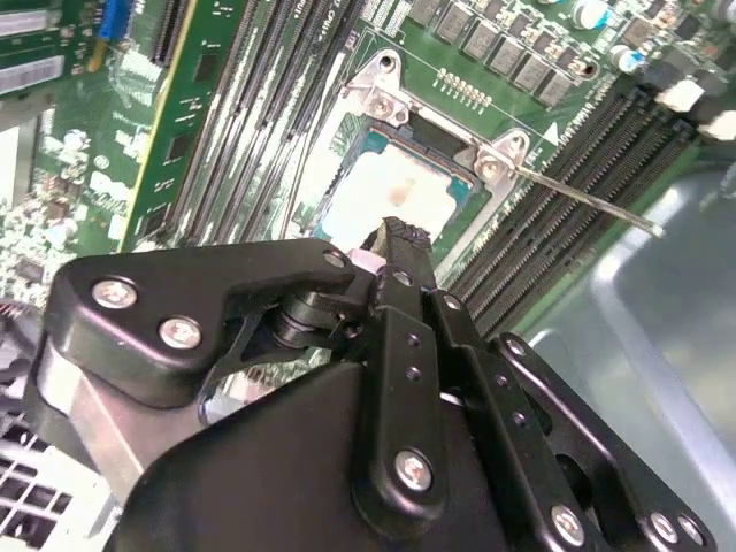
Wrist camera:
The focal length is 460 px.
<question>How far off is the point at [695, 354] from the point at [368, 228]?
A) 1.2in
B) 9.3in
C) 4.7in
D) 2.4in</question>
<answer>C) 4.7in</answer>
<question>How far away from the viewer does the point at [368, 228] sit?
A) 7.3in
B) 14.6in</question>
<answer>A) 7.3in</answer>
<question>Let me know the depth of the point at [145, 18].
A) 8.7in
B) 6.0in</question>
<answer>B) 6.0in</answer>
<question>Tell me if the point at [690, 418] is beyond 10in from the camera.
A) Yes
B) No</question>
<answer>B) No</answer>
